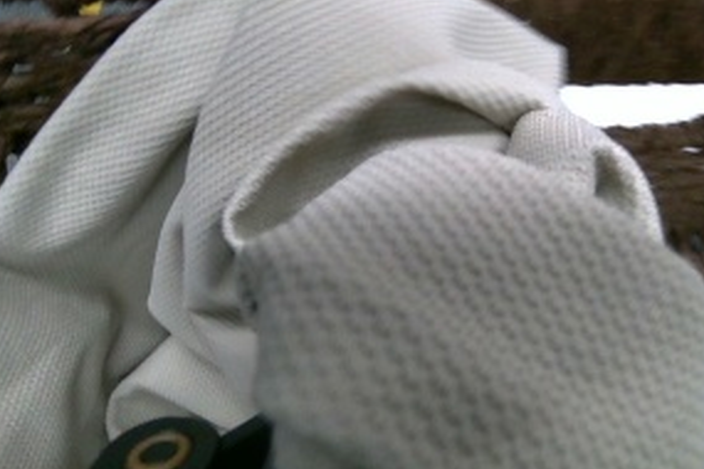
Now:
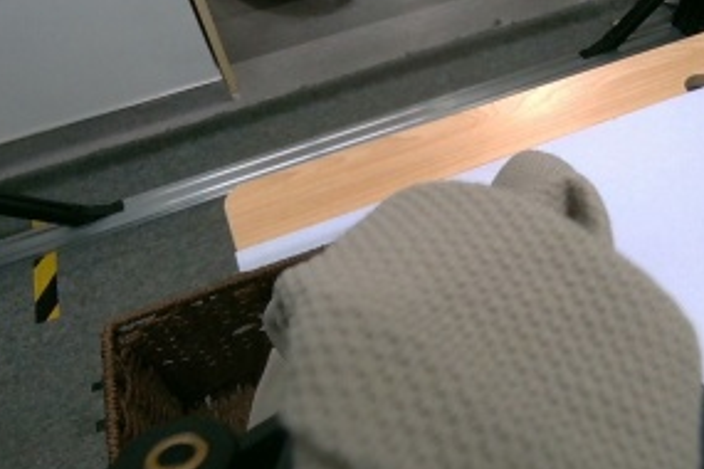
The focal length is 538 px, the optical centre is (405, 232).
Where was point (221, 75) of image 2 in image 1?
out of view
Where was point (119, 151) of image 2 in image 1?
out of view
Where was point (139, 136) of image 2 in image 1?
out of view
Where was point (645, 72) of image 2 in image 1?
out of view
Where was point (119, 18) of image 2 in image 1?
out of view
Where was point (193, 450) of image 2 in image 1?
on the gripper
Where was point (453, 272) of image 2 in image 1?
moved
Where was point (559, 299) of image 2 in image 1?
moved
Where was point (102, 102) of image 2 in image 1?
out of view
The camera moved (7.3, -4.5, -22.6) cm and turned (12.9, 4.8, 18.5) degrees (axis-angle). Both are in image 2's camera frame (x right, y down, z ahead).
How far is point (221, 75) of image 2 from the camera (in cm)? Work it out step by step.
Match in image 1: out of view, so can't triangulate
Estimated depth ~ 148.6 cm
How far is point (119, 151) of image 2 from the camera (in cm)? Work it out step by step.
Match in image 1: out of view, so can't triangulate
Estimated depth ~ 142.7 cm
